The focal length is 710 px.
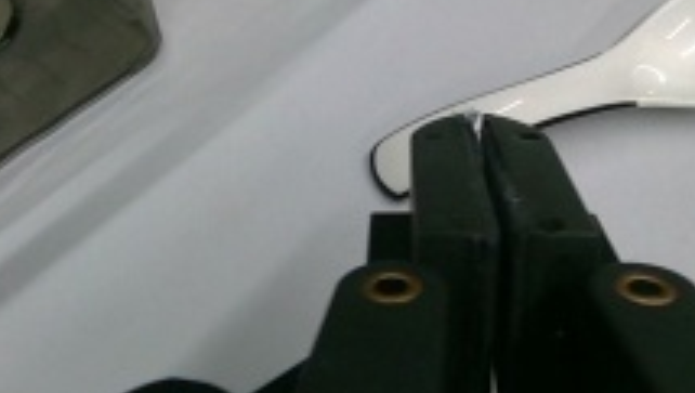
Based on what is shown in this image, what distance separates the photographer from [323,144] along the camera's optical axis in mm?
183

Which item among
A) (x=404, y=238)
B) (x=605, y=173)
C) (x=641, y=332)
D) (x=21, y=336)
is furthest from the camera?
(x=605, y=173)

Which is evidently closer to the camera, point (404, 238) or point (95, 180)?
point (404, 238)

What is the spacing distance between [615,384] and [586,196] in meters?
0.12

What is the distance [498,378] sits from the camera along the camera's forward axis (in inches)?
3.21

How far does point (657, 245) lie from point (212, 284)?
0.11 metres

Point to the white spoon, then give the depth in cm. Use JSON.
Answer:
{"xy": [683, 60], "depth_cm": 18.6}

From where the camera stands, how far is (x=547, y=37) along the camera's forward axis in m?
0.20

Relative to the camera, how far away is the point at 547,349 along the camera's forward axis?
0.258ft

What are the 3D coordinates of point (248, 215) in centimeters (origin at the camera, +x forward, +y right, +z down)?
(17.3, -2.3, 0.4)

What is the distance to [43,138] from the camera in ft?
0.60

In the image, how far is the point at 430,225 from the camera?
79 mm

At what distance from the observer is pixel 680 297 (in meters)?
0.07

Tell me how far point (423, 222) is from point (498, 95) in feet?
0.35

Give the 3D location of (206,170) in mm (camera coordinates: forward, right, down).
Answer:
(179, -35, -7)

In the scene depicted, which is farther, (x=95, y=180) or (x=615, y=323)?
(x=95, y=180)

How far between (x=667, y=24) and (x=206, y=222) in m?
0.14

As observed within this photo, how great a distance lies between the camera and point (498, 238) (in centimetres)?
7.8
